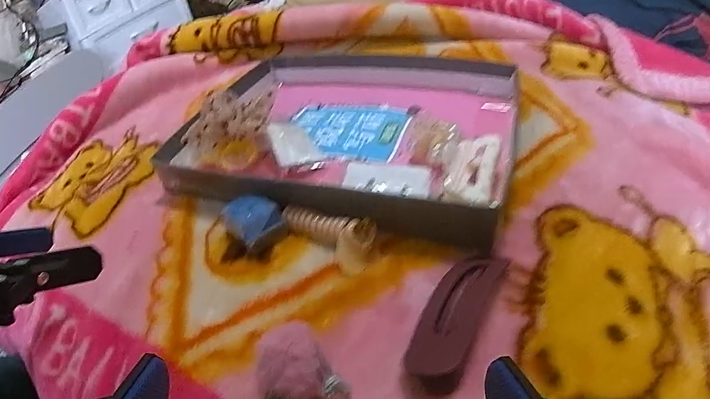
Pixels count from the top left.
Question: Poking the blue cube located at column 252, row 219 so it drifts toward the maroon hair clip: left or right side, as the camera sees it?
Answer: left

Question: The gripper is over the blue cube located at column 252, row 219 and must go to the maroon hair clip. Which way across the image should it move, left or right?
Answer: right

